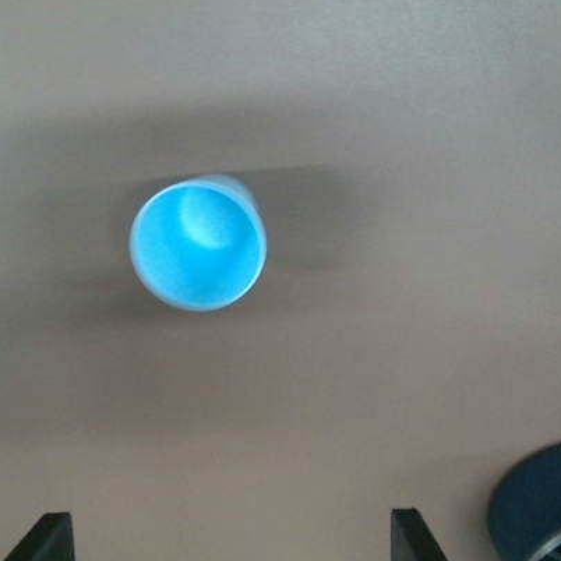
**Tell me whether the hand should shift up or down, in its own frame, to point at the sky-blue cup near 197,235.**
up

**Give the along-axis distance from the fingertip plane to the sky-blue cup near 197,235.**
23.9 centimeters

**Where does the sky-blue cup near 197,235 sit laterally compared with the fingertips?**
left by 3.9 centimeters

